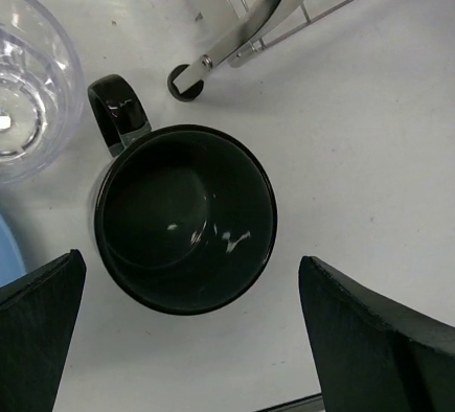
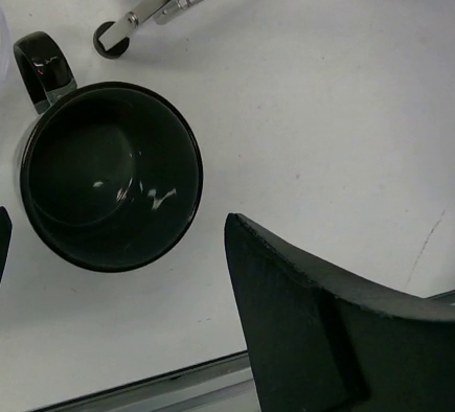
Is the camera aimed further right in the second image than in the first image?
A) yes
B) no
A
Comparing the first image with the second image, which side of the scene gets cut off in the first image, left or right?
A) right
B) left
A
